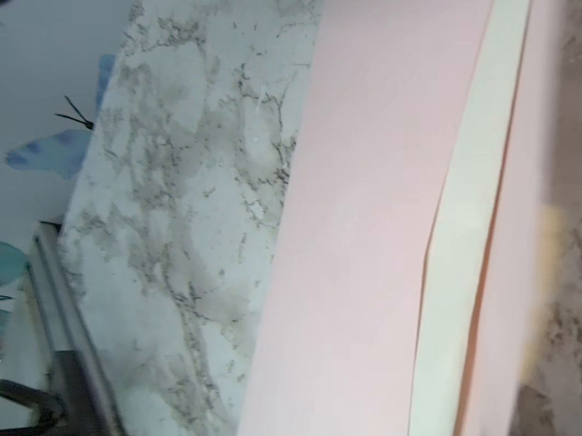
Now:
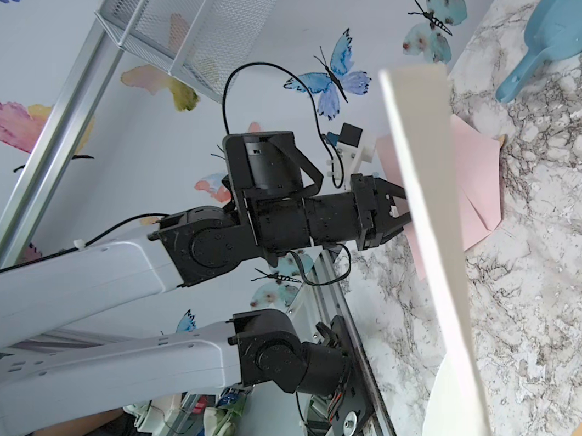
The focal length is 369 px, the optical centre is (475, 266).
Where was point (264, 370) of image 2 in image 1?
moved
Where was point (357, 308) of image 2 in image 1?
[101, 324]
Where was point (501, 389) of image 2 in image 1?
out of view
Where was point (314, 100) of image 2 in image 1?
out of view
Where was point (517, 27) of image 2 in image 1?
out of view
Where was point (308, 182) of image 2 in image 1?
out of view
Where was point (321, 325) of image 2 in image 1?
[18, 384]
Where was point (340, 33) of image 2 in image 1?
out of view
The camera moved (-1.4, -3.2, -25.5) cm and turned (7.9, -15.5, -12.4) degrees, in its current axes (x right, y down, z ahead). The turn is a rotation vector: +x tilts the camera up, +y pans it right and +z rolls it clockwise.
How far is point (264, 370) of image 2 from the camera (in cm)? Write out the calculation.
Match in image 1: it moved, so can't triangulate
Depth by eye ≈ 42.8 cm
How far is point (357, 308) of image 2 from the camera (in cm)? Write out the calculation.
Match in image 1: (101, 324)
Lens distortion: small
Corrected for the turn = (101, 324) rotated by (-7.9, 15.5, 12.4) degrees = (251, 302)
Shift in x = 251 − 357 = -106 px
Pixels from centre = 251 − 475 = -224 px
Depth = (focal length × move right − pixels from centre × move ahead) ÷ shift = (369 × (-1.4) − (-224) × (-25.5)) ÷ (-106) = (-516.6 − 5712) ÷ (-106) = -6228.6 ÷ (-106) = 58.8 cm
